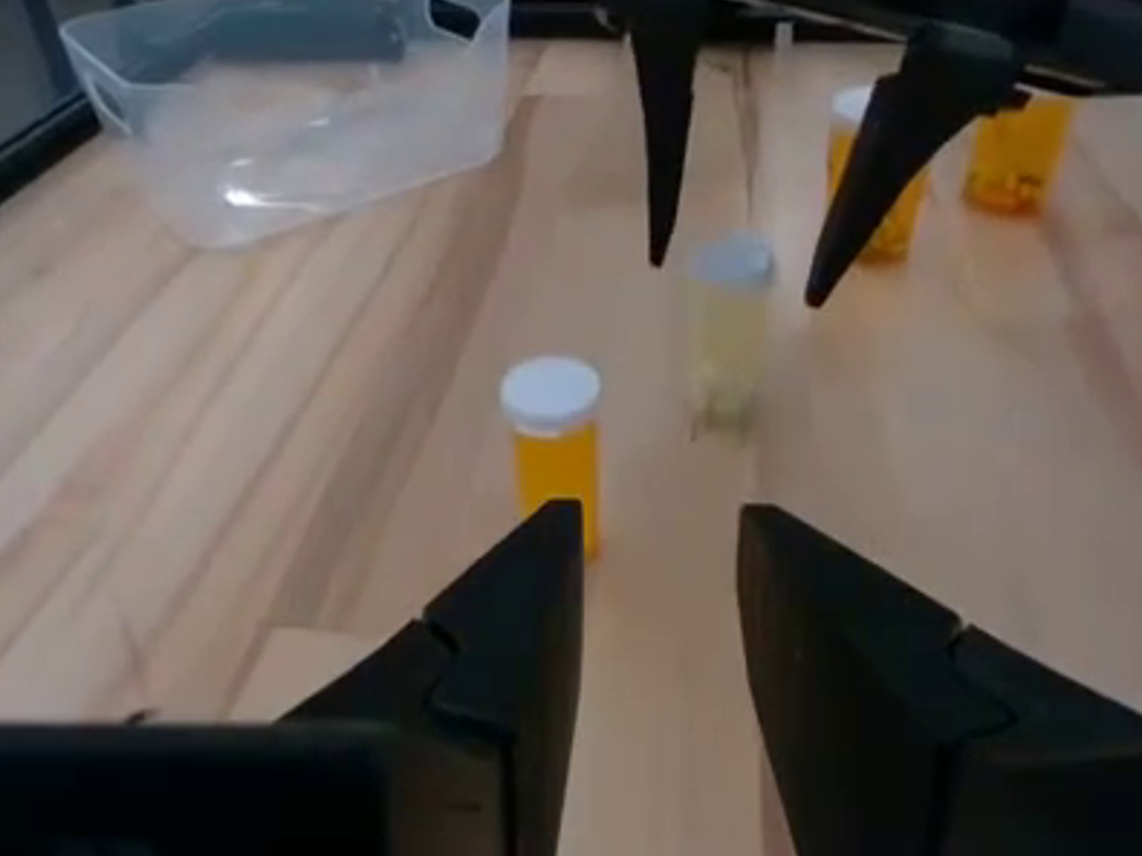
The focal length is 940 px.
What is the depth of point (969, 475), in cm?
31.1
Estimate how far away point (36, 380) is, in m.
0.367
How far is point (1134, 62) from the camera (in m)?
0.237
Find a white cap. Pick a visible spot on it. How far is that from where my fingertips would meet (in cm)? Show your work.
Where the fingertips would meet: at (677, 558), depth ≈ 11.0 cm
White cap: at (547, 386), depth ≈ 25.3 cm
Forward = object depth − fingertip depth = 25.3 − 11.0 = 14.3 cm
Right of the fingertips ≈ -2.2 cm
Down from the fingertips ≈ -2.1 cm
Straight-line distance = √(forward² + right² + down²) = √(14.3² + (-2.2)² + (-2.1)²) = 14.6 cm
